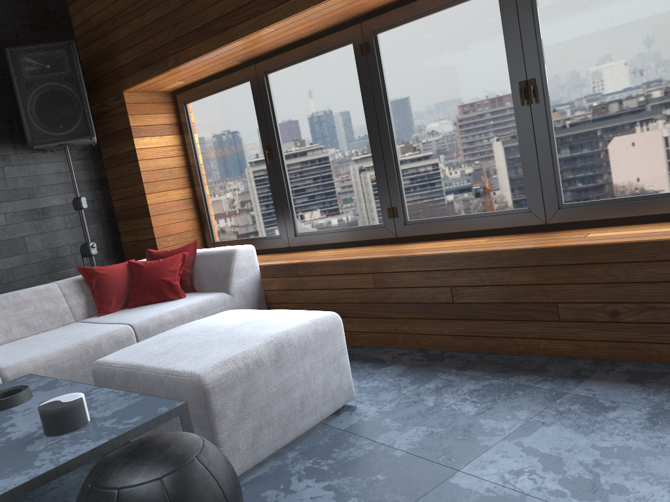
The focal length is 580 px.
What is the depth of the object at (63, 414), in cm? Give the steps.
Opposite edges: (40, 420), (87, 408)
Real span: about 14.5 cm
Span in the image = sqrt((87 - 40)^2 + (420 - 408)^2) = 49 px
Depth = focal length * real span / span in the image = 580 * 14.5 / 49 = 171.6 cm
